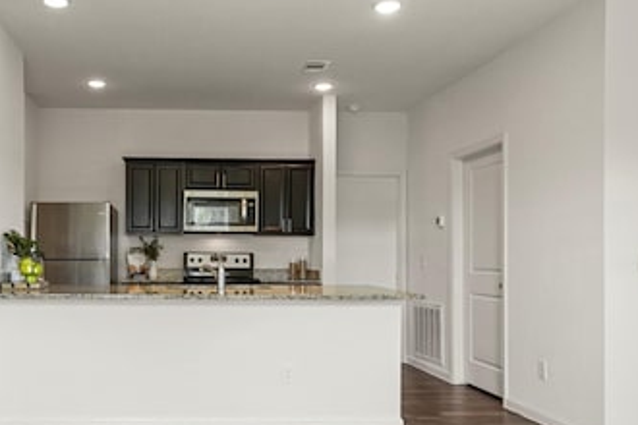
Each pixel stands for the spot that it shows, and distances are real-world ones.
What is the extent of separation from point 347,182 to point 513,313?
8.89 ft

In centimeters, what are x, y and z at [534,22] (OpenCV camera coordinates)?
(138, -125, 479)

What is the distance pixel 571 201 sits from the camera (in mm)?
4544

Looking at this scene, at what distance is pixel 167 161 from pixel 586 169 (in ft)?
12.4

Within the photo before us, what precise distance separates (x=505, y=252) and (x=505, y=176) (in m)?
0.57

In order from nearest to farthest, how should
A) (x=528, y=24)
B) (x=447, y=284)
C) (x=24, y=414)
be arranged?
(x=24, y=414), (x=528, y=24), (x=447, y=284)

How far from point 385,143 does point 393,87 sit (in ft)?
3.60

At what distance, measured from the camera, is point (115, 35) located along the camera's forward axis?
454 cm

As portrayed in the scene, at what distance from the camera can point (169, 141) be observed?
6.87m

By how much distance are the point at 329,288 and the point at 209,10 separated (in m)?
2.12

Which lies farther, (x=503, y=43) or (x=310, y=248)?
(x=310, y=248)

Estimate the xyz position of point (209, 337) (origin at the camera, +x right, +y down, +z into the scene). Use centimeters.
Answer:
(-73, 83, 432)

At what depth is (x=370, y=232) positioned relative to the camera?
7.40 metres

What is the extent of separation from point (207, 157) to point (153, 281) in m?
1.42

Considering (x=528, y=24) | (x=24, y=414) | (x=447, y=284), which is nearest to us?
(x=24, y=414)

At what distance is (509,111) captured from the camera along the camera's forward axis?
5.35 m

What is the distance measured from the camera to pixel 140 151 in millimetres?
6808

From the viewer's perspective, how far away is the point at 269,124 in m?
7.18

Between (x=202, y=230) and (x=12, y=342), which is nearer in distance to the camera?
(x=12, y=342)

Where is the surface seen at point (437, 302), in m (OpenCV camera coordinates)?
(1.08, 0.86, 6.57)

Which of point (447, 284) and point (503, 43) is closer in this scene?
point (503, 43)

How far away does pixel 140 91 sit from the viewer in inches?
241

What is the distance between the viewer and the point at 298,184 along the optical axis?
6852mm
